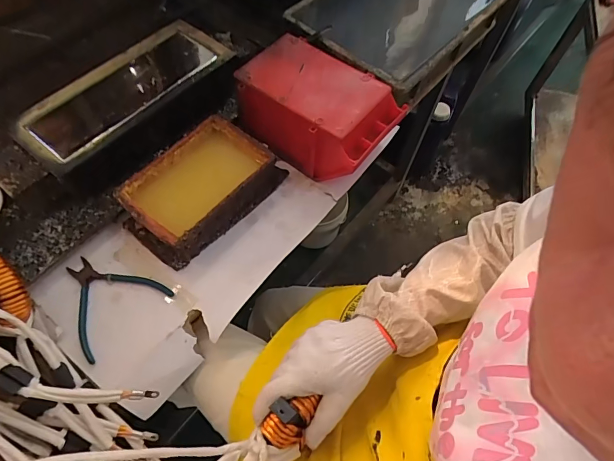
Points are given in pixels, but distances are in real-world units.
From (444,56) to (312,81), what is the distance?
1.007ft

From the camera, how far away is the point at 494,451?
0.236m

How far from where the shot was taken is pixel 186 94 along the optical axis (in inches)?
25.34

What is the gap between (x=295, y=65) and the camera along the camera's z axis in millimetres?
610

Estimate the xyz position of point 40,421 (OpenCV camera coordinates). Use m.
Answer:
(-0.300, 0.214, 0.446)

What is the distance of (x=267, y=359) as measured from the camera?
0.544 metres

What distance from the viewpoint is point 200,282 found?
1.813 ft

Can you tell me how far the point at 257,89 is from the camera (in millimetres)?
592

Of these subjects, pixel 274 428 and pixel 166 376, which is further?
pixel 166 376

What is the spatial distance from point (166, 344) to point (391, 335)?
299mm

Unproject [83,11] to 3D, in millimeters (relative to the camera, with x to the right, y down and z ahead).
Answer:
(-483, -473, 856)

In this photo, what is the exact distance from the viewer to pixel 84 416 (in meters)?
0.463

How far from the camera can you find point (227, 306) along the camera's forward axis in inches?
20.78

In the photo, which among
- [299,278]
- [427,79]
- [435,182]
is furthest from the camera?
[435,182]

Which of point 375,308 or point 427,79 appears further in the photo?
point 427,79

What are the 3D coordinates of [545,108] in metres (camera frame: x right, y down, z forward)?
(1.026, -0.523, 1.707)

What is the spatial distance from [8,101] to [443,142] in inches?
61.04

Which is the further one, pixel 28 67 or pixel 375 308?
pixel 28 67

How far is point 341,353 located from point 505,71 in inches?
77.63

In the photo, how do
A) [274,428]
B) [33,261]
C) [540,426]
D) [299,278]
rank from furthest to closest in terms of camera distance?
[299,278] → [33,261] → [274,428] → [540,426]

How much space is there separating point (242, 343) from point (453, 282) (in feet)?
1.032

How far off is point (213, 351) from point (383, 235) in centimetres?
105.4

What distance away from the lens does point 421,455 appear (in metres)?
0.378
